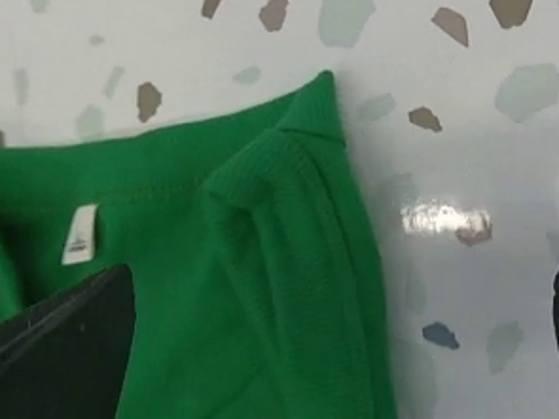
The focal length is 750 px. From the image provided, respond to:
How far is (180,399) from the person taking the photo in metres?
0.236

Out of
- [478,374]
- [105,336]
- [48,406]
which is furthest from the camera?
[478,374]

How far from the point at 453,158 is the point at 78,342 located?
127mm

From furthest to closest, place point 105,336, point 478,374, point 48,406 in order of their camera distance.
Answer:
point 478,374, point 105,336, point 48,406

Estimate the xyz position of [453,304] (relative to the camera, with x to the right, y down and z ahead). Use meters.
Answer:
(0.051, 0.027, 0.213)

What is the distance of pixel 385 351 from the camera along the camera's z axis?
0.711ft

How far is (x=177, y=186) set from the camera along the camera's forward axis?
23.5cm

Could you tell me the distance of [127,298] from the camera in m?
0.150

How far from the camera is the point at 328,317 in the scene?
21.7 centimetres

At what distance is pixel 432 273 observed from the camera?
21.5cm

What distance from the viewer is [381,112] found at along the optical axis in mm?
218

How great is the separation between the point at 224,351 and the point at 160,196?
0.052m

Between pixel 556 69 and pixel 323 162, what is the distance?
0.234 feet

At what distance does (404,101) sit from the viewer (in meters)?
0.216

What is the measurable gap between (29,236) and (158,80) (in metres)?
0.067

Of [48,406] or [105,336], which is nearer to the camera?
[48,406]

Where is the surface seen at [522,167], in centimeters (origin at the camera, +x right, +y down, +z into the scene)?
(6.9, -1.2, 20.7)

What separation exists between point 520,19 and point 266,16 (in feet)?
0.248

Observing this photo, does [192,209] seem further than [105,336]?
Yes

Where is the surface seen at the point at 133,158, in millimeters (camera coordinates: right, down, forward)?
(-45, -16, 239)

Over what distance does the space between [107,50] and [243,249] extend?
79 millimetres

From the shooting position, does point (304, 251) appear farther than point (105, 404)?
Yes

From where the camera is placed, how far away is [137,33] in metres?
0.240
